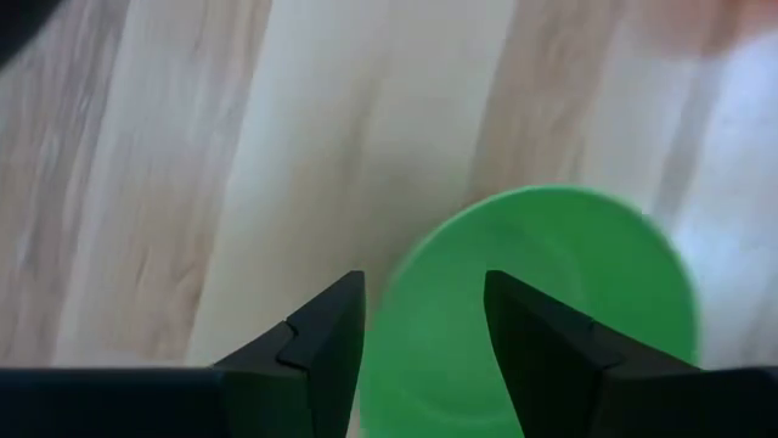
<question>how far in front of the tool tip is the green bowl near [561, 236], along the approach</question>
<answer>4.6 centimetres forward.</answer>
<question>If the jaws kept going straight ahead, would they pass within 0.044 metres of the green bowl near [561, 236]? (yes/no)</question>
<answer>No.</answer>
